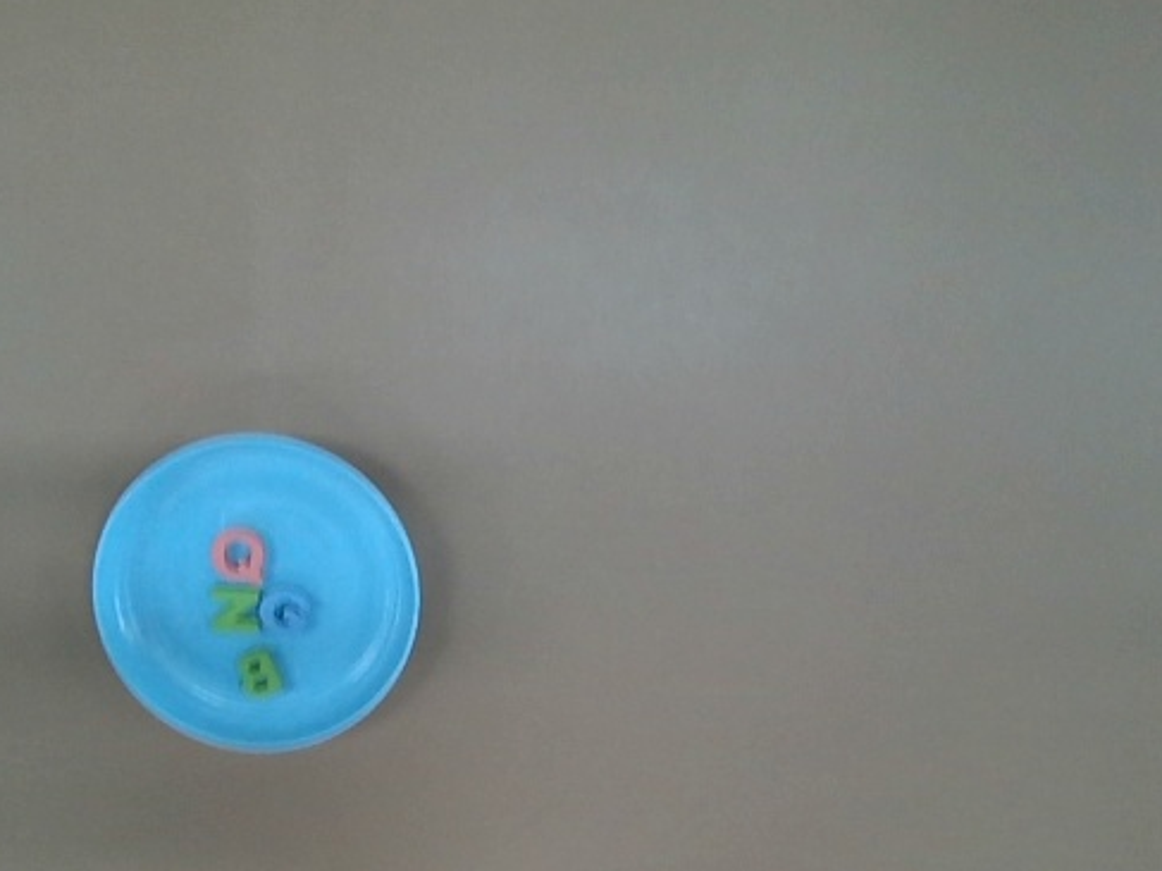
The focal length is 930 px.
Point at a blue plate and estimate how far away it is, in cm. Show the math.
Pixel: (151, 621)
Edge pixels: (91, 592), (421, 592)
Apparent size = 421 - 91 = 330 px
Actual size ≈ 20.0 cm
Distance = focal length * actual size / apparent size = 930 * 20.0 / 330 = 56.4 cm
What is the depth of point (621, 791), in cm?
62.6
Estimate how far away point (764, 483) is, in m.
0.585
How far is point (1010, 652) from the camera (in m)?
0.615
